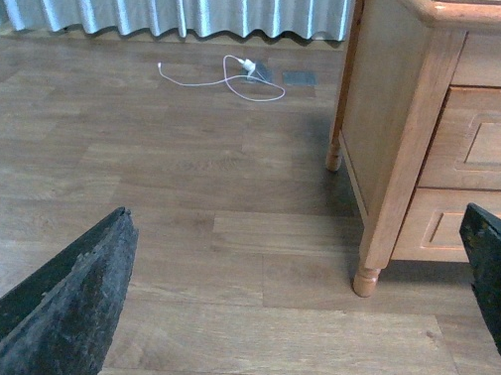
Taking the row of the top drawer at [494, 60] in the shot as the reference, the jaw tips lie below it.
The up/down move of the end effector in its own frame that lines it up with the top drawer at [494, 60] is 0.066 meters down.
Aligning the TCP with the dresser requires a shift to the right.
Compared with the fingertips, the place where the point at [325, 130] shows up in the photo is higher.
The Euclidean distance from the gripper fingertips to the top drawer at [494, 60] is 0.421 meters.
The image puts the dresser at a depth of 0.461 meters.
